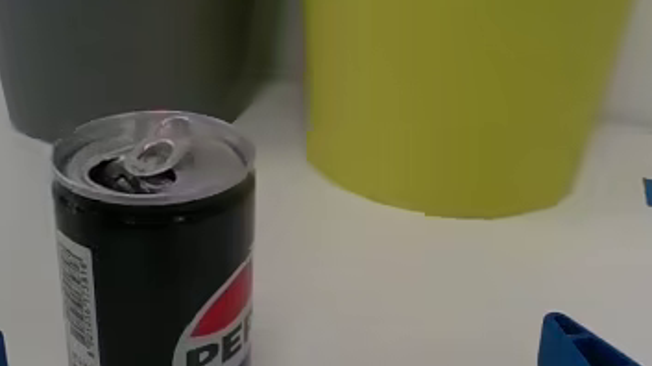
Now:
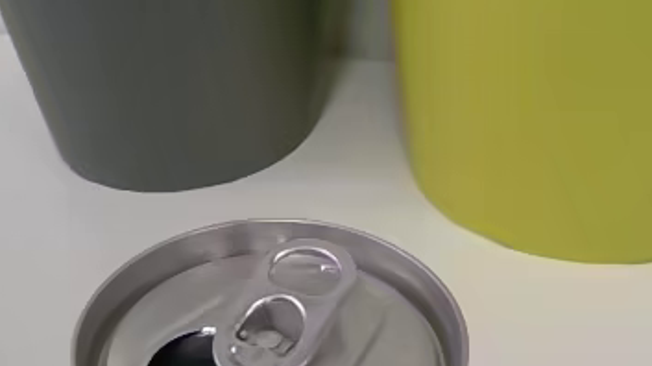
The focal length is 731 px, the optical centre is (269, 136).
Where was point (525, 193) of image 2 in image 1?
[392, 154]
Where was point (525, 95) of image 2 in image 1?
[392, 68]
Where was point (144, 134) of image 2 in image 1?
[90, 96]
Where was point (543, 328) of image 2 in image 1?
[396, 253]
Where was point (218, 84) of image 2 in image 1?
[156, 60]
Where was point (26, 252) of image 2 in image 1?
out of view
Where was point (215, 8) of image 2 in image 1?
out of view
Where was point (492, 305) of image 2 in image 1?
[359, 238]
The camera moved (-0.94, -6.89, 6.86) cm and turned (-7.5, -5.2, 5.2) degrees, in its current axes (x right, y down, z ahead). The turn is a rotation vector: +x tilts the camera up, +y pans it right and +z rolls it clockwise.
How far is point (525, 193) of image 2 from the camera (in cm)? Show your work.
Same point in image 1: (392, 154)
Lens distortion: small
With the camera's turn undone = (392, 154) rotated by (7.5, 5.2, -5.2) degrees = (459, 43)
Shift in y = 43 − 193 = -150 px
Pixels from centre = 43 − 136 = -93 px
Depth = (focal length × move down − pixels from centre × move ahead) ÷ shift = (731 × (-6.89) − (-93) × 6.86) ÷ (-150) = (-5036.59 − (-637.98)) ÷ (-150) = -4398.61 ÷ (-150) = 29.3 cm
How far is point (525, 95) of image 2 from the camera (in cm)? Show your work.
Same point in image 1: (392, 68)
Lens distortion: small
With the camera's turn undone = (392, 68) rotated by (7.5, 5.2, -5.2) degrees = (454, -47)
Shift in y = -47 − 95 = -142 px
Pixels from centre = -47 − 136 = -183 px
Depth = (focal length × move down − pixels from centre × move ahead) ÷ shift = (731 × (-6.89) − (-183) × 6.86) ÷ (-142) = (-5036.59 − (-1255.38)) ÷ (-142) = -3781.21 ÷ (-142) = 26.6 cm
